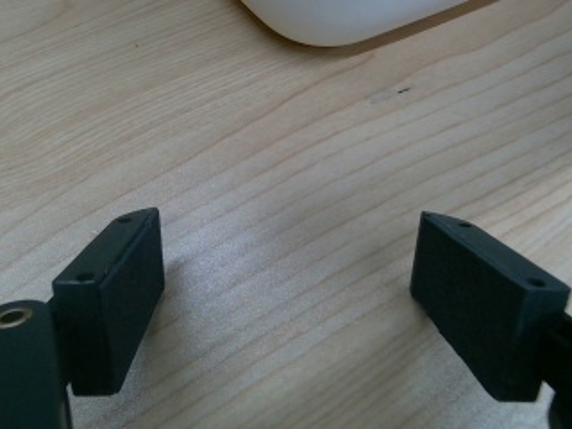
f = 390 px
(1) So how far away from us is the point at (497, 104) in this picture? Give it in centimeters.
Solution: 14.9 cm
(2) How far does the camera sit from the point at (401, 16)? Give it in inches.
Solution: 5.8 in
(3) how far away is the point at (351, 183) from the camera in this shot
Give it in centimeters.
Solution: 12.7 cm
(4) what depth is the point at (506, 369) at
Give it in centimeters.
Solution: 6.7 cm
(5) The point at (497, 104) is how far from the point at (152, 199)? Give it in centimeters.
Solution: 12.8 cm
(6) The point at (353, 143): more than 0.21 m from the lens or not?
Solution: No
